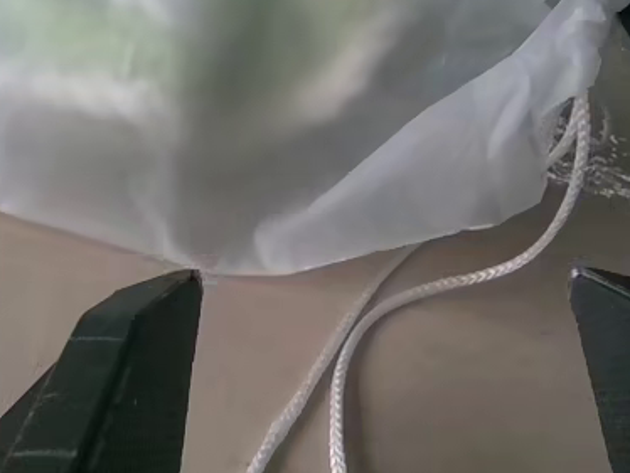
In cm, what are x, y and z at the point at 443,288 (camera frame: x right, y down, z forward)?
(3.7, 1.5, 19.0)

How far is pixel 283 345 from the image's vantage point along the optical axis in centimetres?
16.6

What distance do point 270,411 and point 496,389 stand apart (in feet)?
0.194

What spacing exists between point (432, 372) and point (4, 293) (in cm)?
10.5

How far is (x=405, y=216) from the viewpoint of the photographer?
0.169 m

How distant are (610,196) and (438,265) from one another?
0.306ft

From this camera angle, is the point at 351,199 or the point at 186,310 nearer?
the point at 186,310

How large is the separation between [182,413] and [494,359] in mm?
107

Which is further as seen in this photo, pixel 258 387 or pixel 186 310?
pixel 258 387

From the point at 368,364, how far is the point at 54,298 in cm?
7.7

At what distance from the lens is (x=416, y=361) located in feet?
0.559

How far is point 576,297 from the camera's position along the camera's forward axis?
103mm

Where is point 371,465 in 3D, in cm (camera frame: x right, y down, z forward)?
(1.2, 5.1, 14.5)

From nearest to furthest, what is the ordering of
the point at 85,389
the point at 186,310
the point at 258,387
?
the point at 85,389 → the point at 186,310 → the point at 258,387

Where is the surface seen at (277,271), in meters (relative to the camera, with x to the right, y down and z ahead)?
(-0.010, 0.009, 0.175)

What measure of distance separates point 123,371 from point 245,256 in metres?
0.107

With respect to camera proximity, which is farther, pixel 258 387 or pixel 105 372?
pixel 258 387

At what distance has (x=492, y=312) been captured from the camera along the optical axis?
0.187 metres

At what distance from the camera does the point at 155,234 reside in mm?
166

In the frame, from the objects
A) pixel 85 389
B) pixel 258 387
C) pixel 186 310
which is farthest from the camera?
pixel 258 387

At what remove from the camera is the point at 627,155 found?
27.1 cm

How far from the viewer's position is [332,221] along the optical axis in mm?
167

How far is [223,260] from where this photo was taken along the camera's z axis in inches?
6.90
